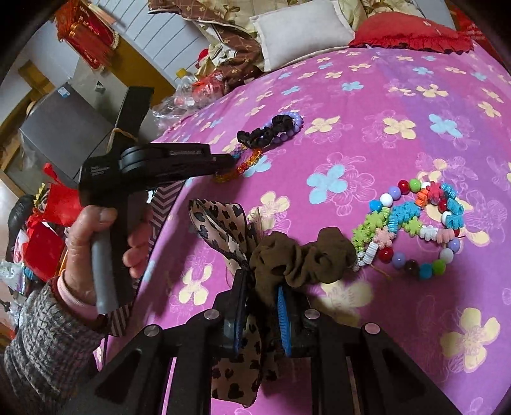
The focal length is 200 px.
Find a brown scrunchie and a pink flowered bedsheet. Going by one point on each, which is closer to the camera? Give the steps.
Brown scrunchie: pixel (277, 260), depth ≈ 10.5 cm
Pink flowered bedsheet: pixel (389, 116), depth ≈ 14.8 cm
Comparison: 10.5 < 14.8
Closer to the camera: brown scrunchie
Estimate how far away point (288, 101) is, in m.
0.28
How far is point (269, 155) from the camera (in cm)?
21.8
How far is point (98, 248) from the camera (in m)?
0.13
